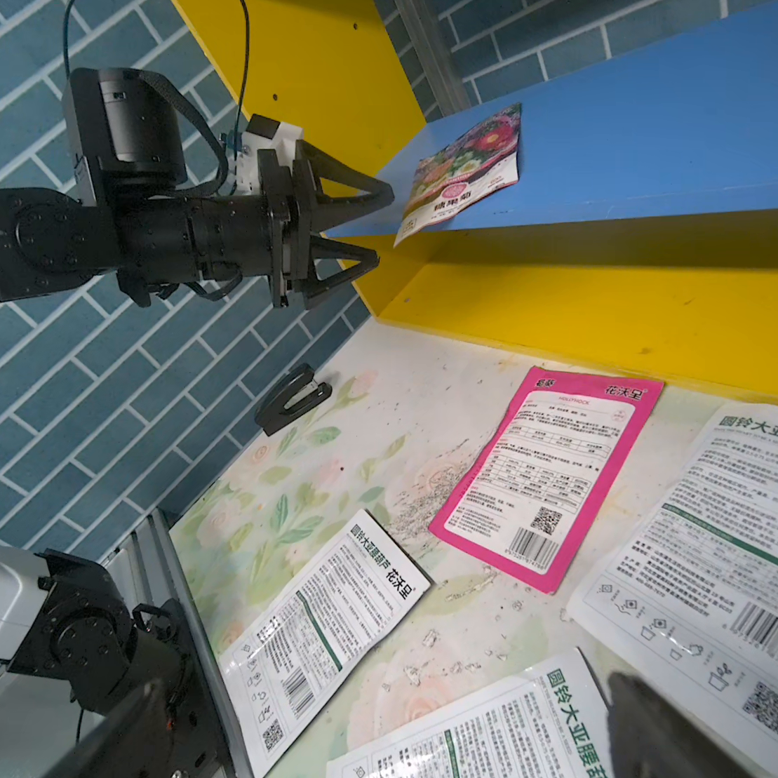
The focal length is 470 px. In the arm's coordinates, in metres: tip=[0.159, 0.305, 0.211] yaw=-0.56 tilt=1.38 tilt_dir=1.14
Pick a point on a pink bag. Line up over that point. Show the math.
Pink bag: at (548, 467)
Where the gripper would land: below the image
Offset right in the image ≈ 0.031 m
Offset up in the image ≈ 0.219 m
Image right, in the arm's axes = (cos(yaw), sin(yaw)) = (cos(-0.56), sin(-0.56)) = (0.847, -0.531)
Image up, in the arm's axes = (-sin(yaw), cos(yaw)) = (0.531, 0.847)
Move = offset right · image right + offset up · image up = 0.031 · (0.847, -0.531) + 0.219 · (0.531, 0.847) = (0.143, 0.169) m
Goal = tip + move = (0.159, 0.305) + (0.143, 0.169) = (0.302, 0.474) m
Distance to move = √(0.143² + 0.169²) = 0.221 m
Lined up to begin with (within 0.02 m)? 0.221 ≥ 0.02, so no
